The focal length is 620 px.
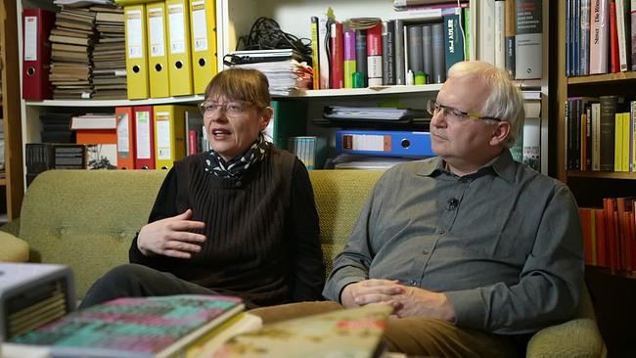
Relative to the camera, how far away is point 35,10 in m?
2.65

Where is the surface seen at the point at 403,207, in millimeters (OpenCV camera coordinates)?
(232, 78, 1678)

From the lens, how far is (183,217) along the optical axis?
1726mm

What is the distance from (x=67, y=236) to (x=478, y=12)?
1.63m

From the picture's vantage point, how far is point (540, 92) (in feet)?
6.70

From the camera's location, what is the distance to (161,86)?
2.53 metres

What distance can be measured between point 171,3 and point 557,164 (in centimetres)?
158

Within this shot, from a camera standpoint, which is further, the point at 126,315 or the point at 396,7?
the point at 396,7

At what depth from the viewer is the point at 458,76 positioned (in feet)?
5.41

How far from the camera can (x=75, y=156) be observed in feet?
8.84

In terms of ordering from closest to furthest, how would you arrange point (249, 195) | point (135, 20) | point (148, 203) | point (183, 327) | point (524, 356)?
point (183, 327) < point (524, 356) < point (249, 195) < point (148, 203) < point (135, 20)

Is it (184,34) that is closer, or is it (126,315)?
(126,315)

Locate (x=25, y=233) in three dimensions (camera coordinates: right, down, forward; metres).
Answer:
(-1.06, 0.20, 2.24)

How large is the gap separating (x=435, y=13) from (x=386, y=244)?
954 mm

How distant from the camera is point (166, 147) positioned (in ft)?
8.26

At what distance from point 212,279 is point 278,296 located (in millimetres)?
191

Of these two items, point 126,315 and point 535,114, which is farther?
point 535,114

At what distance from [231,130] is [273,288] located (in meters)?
0.47

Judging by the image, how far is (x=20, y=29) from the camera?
2.68 meters

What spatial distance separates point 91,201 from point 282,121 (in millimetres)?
755

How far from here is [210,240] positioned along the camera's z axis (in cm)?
176

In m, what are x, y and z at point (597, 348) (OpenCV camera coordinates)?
(0.56, 0.34, 1.25)

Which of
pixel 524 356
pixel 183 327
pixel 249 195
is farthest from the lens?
pixel 249 195
